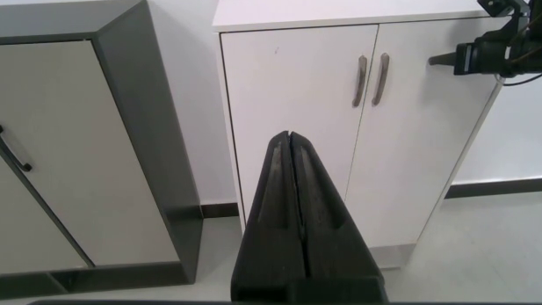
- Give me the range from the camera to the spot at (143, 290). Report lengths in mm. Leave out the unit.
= 1003
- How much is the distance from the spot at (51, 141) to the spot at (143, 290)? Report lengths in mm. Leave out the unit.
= 645
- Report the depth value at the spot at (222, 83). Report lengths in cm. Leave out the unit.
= 53.8
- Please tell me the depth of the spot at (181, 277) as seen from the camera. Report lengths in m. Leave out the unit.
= 0.983
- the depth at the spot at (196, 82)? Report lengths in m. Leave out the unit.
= 0.868
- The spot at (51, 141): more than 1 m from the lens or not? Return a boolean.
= false
